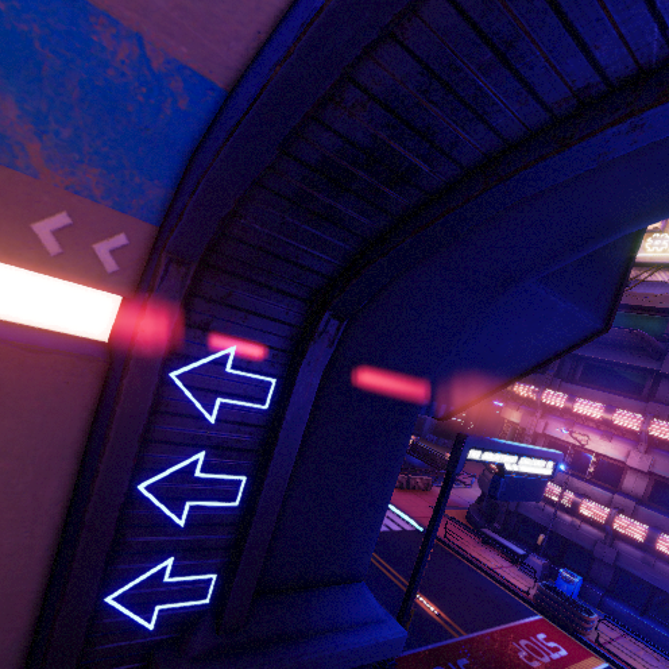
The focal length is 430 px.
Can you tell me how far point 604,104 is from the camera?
11.4ft

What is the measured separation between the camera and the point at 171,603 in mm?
5338

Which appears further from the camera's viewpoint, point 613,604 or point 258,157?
point 613,604

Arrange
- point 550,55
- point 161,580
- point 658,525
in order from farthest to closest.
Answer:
point 658,525
point 161,580
point 550,55

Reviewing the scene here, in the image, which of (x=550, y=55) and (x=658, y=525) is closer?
(x=550, y=55)

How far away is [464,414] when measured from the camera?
5777 cm

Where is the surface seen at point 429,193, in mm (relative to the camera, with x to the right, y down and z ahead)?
(930, -1392, 4518)

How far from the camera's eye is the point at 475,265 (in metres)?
6.19

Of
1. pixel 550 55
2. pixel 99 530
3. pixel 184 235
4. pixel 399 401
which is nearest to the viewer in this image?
pixel 550 55

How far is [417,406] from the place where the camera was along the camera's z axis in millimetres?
7613

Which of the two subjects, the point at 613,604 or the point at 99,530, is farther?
the point at 613,604

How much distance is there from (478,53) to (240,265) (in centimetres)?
294

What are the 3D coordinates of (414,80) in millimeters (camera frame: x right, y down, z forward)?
(579, -1877, 3408)

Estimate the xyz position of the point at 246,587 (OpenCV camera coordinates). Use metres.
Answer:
(-1.25, 3.55, 5.73)

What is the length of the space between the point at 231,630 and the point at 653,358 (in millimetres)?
23426

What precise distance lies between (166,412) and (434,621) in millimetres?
15349

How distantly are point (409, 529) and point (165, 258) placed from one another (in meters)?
23.2

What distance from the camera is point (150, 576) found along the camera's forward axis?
510 cm

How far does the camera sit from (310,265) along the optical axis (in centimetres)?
522

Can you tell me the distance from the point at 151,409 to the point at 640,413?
24177mm

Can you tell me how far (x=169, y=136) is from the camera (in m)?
3.92

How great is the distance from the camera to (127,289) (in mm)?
4631

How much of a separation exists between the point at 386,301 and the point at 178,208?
3098mm
